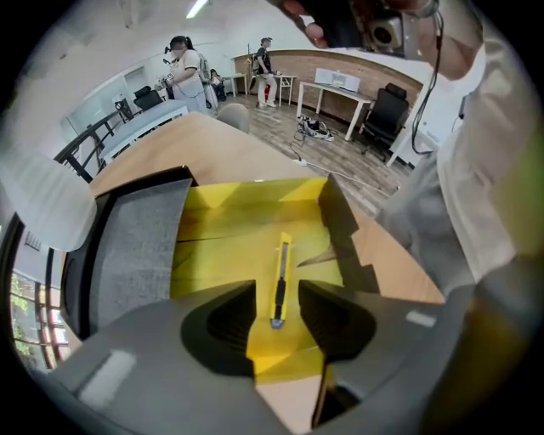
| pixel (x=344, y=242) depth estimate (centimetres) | 14.1 |
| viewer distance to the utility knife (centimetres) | 12.9 |
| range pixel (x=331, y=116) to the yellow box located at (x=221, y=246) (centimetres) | 339.2 |
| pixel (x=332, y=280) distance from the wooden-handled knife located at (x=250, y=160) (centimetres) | No wooden-handled knife visible. |
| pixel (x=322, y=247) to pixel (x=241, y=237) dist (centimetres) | 10.5 |
